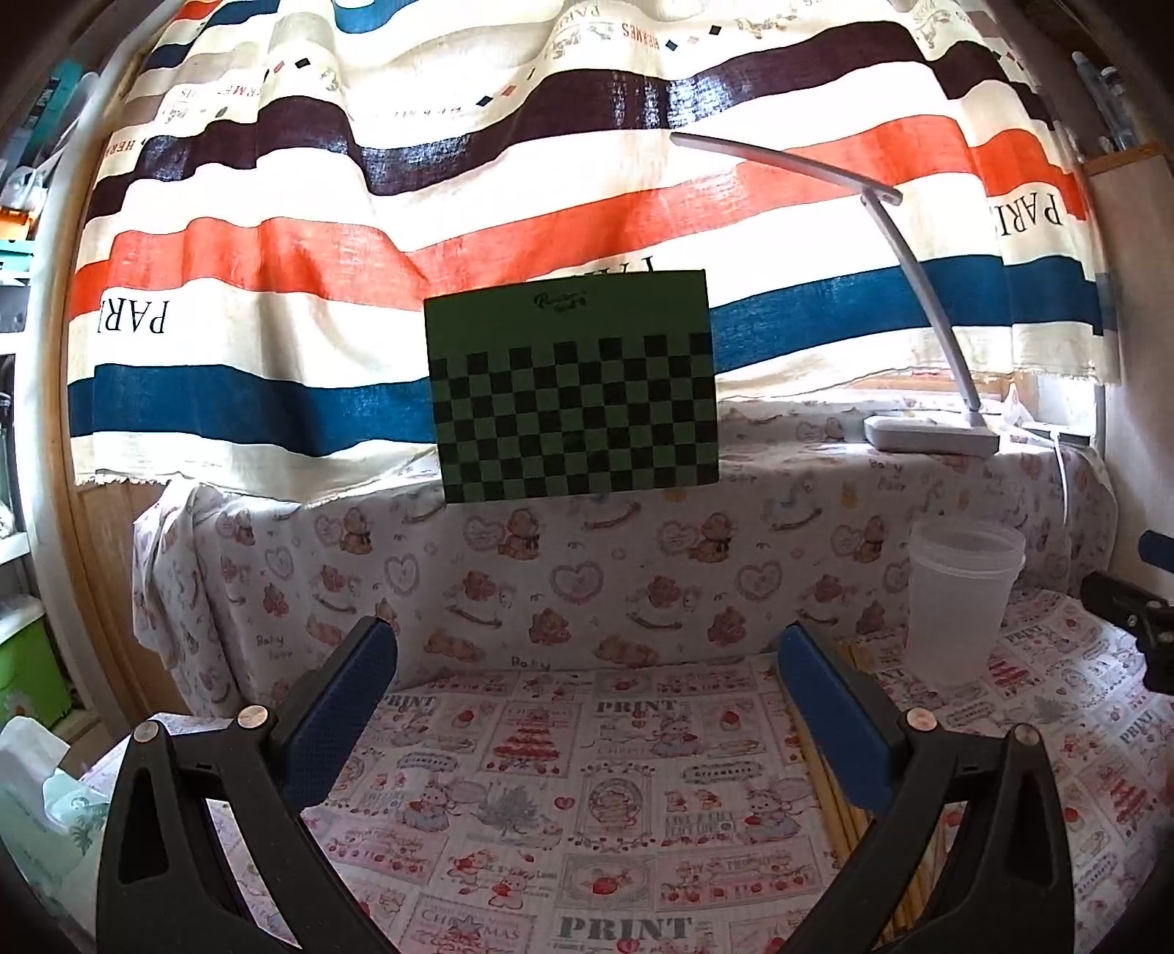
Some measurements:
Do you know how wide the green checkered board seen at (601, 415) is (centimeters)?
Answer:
roughly 9.2 centimeters
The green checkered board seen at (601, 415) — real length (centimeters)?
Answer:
roughly 17.1 centimeters
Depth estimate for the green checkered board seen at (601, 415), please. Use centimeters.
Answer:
roughly 26.4 centimeters
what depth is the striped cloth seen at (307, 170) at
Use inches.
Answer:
roughly 9.5 inches
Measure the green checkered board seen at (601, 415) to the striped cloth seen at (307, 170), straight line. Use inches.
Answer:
roughly 12.4 inches
